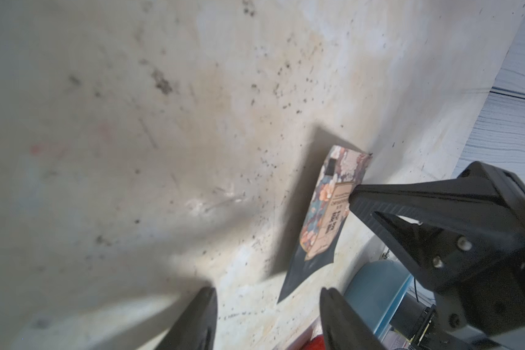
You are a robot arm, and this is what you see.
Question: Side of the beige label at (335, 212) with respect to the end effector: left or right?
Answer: right

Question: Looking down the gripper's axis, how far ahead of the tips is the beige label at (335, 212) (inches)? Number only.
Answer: 1.9

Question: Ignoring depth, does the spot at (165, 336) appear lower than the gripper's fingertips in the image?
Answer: yes

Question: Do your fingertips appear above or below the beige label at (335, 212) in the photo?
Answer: below

